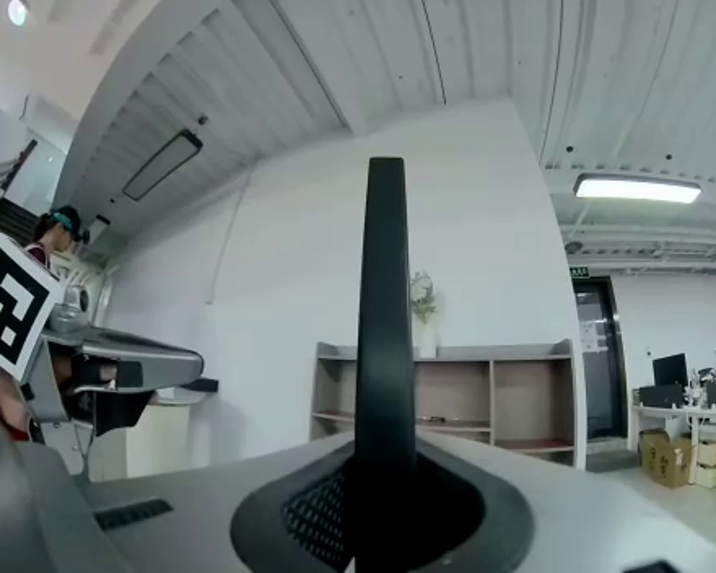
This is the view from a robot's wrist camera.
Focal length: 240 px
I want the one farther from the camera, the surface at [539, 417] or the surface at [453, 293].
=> The surface at [453, 293].
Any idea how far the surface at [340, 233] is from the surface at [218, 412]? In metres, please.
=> 1.3 metres.
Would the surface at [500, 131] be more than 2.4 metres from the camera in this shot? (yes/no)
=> No.
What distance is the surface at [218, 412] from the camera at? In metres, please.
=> 1.3 metres.
